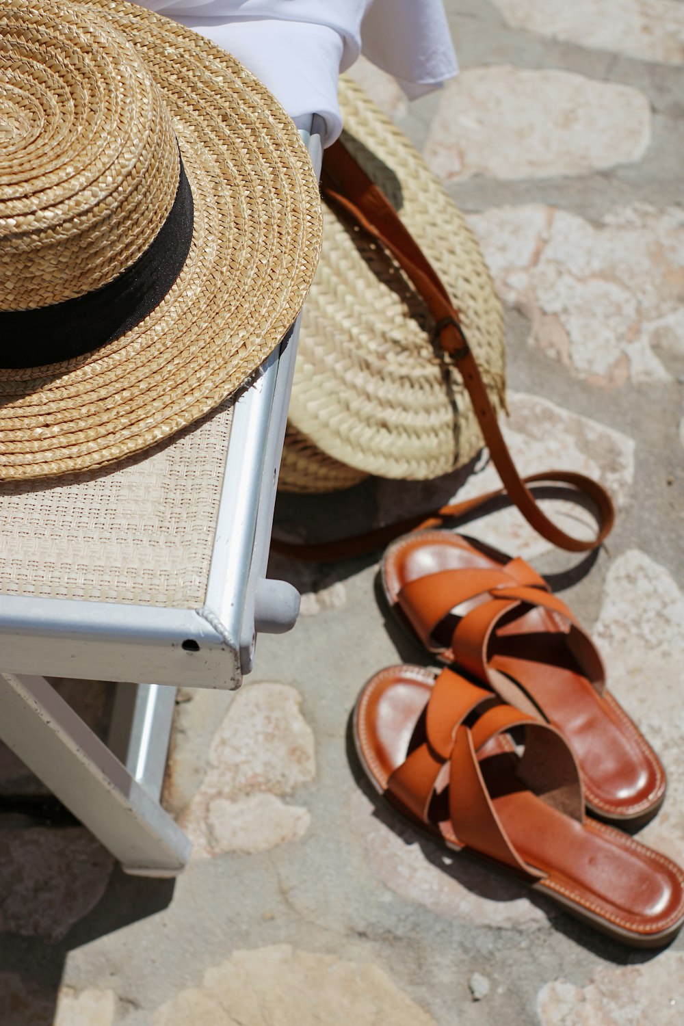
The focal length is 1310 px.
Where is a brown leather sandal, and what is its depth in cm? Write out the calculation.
Position in the image: (525, 658)
Opposite edges: (406, 537), (661, 804)
Size in the image = √((661 − 406)² + (804 − 537)²) = 369 px
Physical size ≈ 26.5 cm
Distance from the camera = focal length × physical size / size in the image = 1310 × 26.5 / 369 = 94.1 cm
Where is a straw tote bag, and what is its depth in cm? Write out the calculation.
Position in the image: (405, 350)
Opposite edges: (347, 83), (438, 522)
Size in the image = √((438 − 347)² + (522 − 83)²) = 448 px
Physical size ≈ 31.5 cm
Distance from the camera = focal length × physical size / size in the image = 1310 × 31.5 / 448 = 92.1 cm
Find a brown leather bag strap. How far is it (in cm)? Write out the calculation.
Position in the image: (455, 345)
Opposite edges: (338, 141), (569, 551)
Size in the image = √((569 − 338)² + (551 − 141)²) = 471 px
Physical size ≈ 32.4 cm
Distance from the camera = focal length × physical size / size in the image = 1310 × 32.4 / 471 = 90.1 cm
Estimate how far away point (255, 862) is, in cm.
89.7
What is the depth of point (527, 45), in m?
1.272
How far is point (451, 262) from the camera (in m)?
0.967
